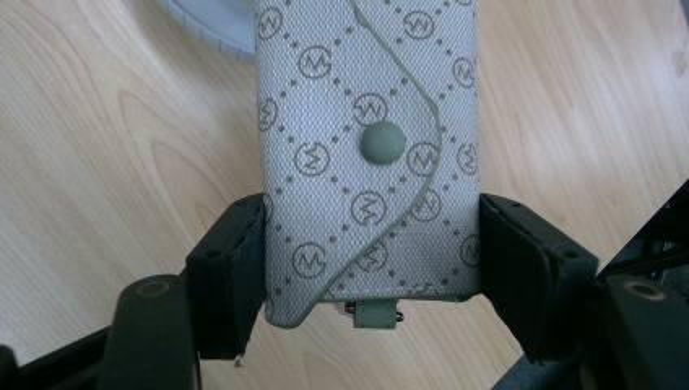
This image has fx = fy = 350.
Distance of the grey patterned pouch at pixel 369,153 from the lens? about 81 millimetres
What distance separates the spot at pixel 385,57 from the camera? about 82 millimetres
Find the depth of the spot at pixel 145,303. about 61 millimetres
